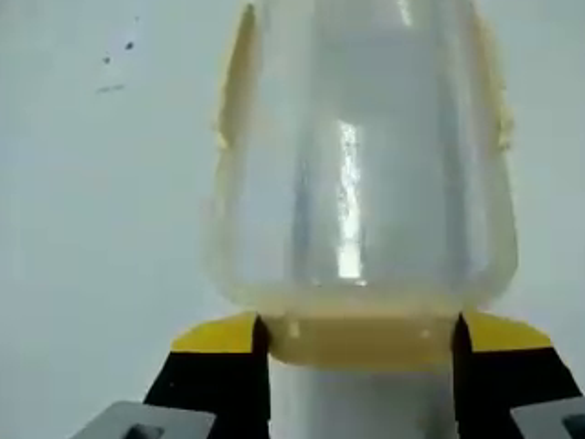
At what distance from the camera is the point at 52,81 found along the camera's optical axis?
17.23 inches

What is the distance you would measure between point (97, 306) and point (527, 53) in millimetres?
441

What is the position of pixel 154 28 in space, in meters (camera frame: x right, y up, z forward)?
(-0.170, 0.211, 0.394)

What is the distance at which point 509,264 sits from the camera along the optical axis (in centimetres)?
22.6

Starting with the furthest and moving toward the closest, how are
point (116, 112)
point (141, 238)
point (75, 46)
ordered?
point (75, 46) → point (116, 112) → point (141, 238)

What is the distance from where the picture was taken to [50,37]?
0.478 m

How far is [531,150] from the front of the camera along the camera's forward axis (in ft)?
0.796

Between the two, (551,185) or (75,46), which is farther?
(75,46)

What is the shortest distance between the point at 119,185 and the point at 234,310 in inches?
6.55

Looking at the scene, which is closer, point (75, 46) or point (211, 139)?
point (211, 139)

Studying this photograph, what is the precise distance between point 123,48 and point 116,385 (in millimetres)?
362

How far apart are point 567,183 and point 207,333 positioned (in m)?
0.259

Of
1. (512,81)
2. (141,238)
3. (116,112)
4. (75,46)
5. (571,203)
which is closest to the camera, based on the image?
(571,203)

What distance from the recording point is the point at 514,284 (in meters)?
0.229

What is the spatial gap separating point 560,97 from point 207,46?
13.11 inches

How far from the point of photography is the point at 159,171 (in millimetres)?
336

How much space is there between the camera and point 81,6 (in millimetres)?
472

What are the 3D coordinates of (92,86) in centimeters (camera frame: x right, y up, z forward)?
(-24.6, 14.2, 40.2)

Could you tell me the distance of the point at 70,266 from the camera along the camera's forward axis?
1.136 ft

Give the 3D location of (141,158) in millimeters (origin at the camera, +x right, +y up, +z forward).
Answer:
(-144, 51, 347)

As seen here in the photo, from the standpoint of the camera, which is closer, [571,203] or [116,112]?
[571,203]

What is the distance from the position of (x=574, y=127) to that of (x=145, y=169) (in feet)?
1.214

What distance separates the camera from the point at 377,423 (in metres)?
0.237
